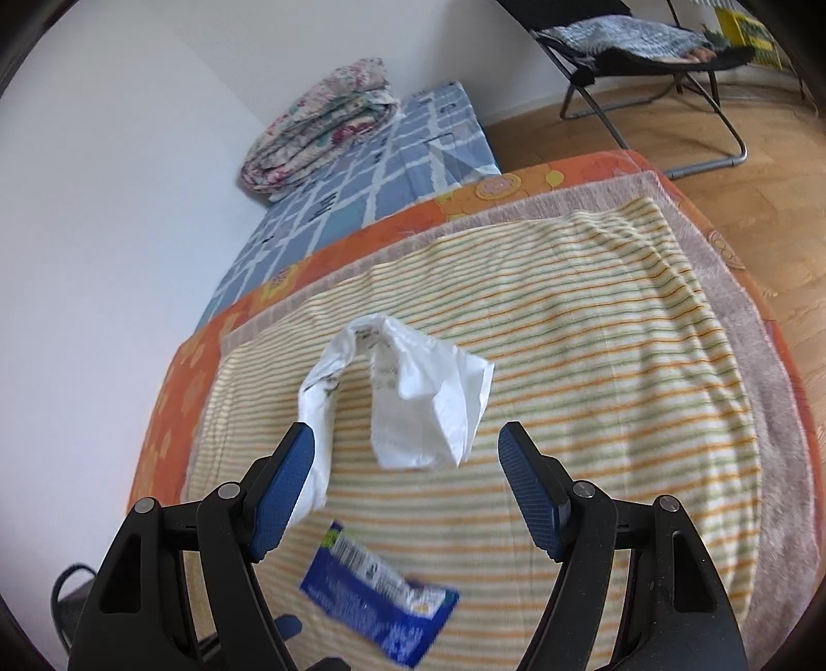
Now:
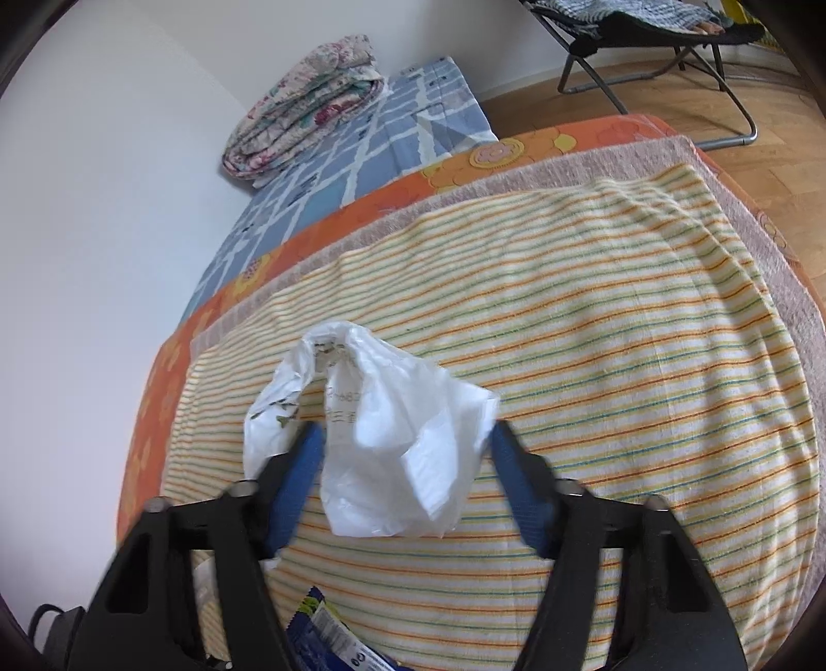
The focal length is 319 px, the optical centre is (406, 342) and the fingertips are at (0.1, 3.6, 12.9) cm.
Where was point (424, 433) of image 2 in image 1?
[443, 388]
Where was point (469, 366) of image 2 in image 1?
[473, 347]
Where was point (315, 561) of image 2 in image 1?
[348, 499]
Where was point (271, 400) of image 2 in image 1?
[321, 375]
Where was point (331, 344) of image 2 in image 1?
[369, 331]
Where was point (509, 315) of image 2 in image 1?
[502, 312]
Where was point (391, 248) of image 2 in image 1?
[413, 263]
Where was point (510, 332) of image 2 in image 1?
[502, 323]
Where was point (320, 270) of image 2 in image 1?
[352, 279]
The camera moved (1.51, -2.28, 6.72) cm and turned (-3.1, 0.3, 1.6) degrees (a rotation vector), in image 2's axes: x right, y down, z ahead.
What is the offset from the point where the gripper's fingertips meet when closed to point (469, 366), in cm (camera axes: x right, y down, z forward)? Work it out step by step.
In image 1: (473, 347)
Lens distortion: small
With the camera's turn undone = (473, 347) rotated by (3.1, -0.3, -1.6) degrees = (471, 328)
Shift in y = 328 - 366 = -38 px
Pixels from centre = 328 - 342 = -14 px
Depth = (focal length · move down - pixels from centre · move ahead) / shift = (319 · (-2.28) - (-14) · 6.72) / (-38) = (-727.32 - (-94.08)) / (-38) = -633.24 / (-38) = 16.7 cm
Right of the camera = (x - centre x) · depth / focal length = (469 - 406) · 16.7 / 319 = 3.3 cm
Down from the camera = (y - centre y) · depth / focal length = (366 - 342) · 16.7 / 319 = 1.3 cm
Offset = (right, down, depth) - fingertips = (3.3, 1.3, 16.7) - (0.1, 3.6, 12.9) = (3.2, -2.3, 3.8) cm
Between the fingers? no
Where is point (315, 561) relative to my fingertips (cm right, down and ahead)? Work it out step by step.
In image 1: (348, 499)
Lens distortion: too large to triangulate
Depth by eye ≈ 14.7 cm
Right of the camera ≈ -5.3 cm
Down from the camera ≈ 12.6 cm
Offset = (right, down, depth) - fingertips = (-5.3, 12.6, 14.7) - (0.1, 3.6, 12.9) = (-5.4, 9.0, 1.8) cm
Between the fingers? no
